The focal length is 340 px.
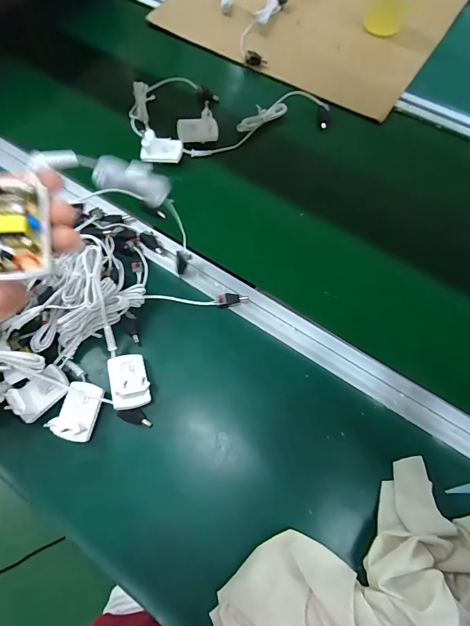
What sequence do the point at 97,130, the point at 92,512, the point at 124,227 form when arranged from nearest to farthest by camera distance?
the point at 92,512 → the point at 124,227 → the point at 97,130

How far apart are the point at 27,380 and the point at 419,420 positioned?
17.59 inches

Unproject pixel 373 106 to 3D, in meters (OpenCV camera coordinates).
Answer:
(0.221, -0.331, 0.541)

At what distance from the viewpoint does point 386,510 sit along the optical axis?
0.338 meters

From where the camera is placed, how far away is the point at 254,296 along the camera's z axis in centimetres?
42.9

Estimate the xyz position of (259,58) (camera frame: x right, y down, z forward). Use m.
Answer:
(0.043, -0.445, 0.590)

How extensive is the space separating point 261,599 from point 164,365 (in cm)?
25.0

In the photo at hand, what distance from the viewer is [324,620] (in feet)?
0.979

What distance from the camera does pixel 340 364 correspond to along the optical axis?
39.5 cm

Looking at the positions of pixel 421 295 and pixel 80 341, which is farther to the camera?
pixel 421 295

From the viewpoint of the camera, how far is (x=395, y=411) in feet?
1.255

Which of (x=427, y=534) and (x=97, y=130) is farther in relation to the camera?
(x=97, y=130)

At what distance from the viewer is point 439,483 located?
349 mm

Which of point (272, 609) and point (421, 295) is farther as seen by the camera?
point (421, 295)

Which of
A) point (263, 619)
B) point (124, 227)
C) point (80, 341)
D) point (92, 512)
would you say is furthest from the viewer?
point (124, 227)

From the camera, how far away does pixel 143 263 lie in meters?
0.438

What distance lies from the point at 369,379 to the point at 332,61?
557 mm

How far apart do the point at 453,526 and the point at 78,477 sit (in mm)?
377

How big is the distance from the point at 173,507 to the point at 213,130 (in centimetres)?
51.7

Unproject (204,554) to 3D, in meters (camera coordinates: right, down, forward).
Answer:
(-0.032, 0.258, 0.361)

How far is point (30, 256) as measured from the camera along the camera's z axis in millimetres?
189

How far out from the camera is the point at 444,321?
0.451m

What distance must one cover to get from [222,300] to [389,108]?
1.411 ft
